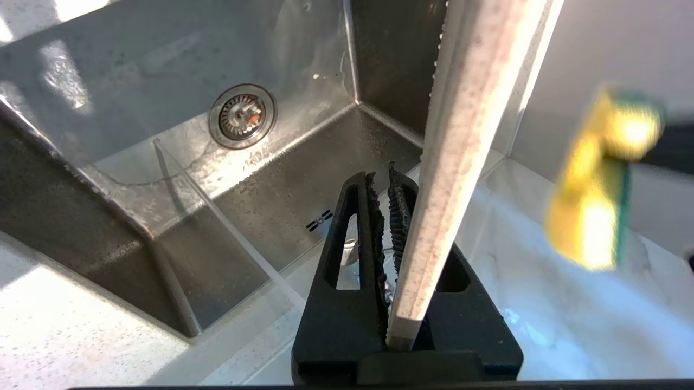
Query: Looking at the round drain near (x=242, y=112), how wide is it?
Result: 0.113 m wide.
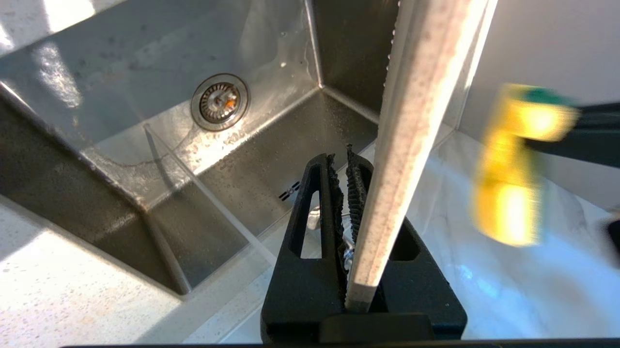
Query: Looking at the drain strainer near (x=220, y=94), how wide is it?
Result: 0.117 m wide.
